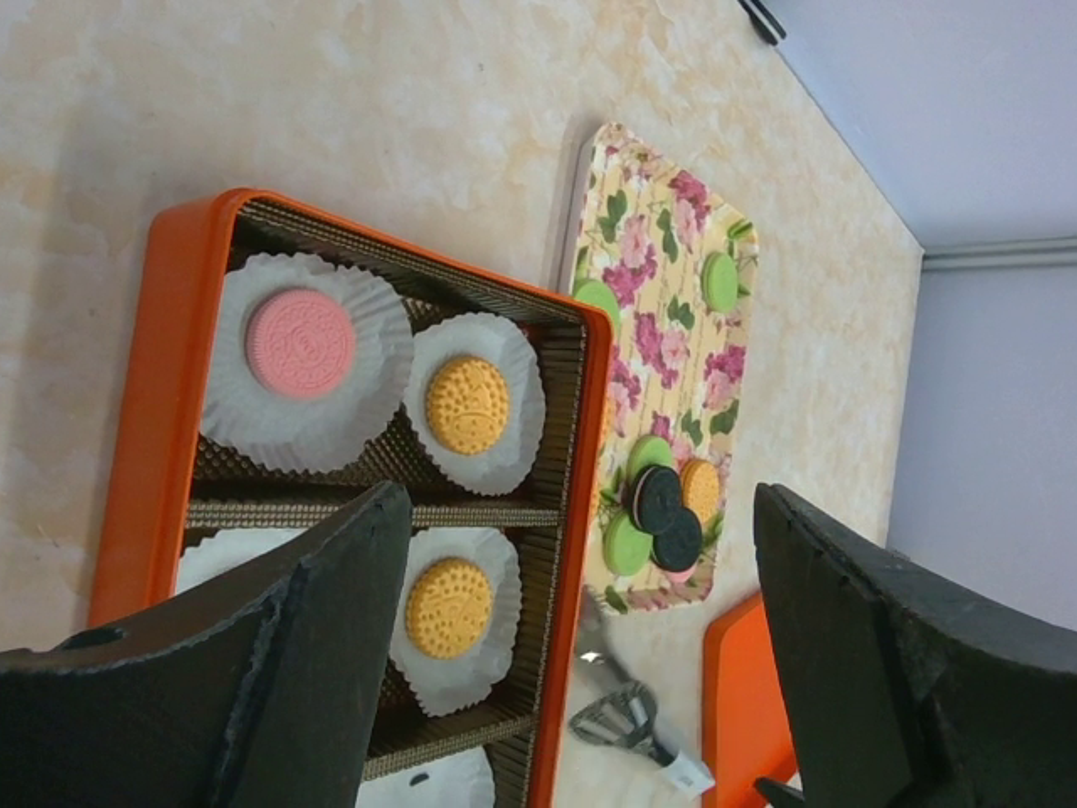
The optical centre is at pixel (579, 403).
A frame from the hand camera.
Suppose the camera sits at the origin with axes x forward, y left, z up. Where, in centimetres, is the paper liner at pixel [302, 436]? [29.6, 11.3, -1.3]
